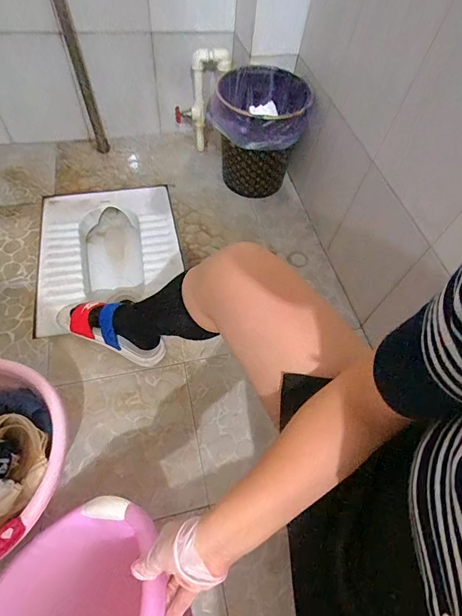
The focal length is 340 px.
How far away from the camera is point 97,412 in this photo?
28.26 inches

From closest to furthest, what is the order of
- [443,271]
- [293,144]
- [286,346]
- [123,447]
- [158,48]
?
1. [286,346]
2. [443,271]
3. [123,447]
4. [293,144]
5. [158,48]

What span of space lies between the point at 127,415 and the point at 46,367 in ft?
0.730

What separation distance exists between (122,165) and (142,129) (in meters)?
0.157

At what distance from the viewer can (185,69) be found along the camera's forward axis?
1.012m

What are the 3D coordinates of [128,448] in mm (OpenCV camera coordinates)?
(-207, 283, 686)

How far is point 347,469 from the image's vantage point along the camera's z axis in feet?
1.176

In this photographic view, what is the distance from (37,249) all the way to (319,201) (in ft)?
2.611

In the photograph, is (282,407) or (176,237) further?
(176,237)

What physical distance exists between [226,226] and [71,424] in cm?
64.5

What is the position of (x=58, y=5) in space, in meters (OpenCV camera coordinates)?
(-0.441, -0.772, 0.871)

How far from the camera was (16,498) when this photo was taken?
518 millimetres

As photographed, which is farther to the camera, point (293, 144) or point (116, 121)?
point (116, 121)

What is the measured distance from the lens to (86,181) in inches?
41.70

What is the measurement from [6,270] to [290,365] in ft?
2.687

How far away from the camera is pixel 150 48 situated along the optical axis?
3.201ft

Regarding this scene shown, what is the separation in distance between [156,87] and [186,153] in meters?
0.209

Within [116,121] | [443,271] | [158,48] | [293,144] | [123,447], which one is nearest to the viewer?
[443,271]

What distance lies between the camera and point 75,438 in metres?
0.687

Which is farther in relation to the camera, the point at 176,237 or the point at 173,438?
the point at 176,237

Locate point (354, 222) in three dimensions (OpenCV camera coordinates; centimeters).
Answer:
(29.6, -20.4, 81.9)

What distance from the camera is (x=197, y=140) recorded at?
1.142 m

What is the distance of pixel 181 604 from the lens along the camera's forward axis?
0.365m
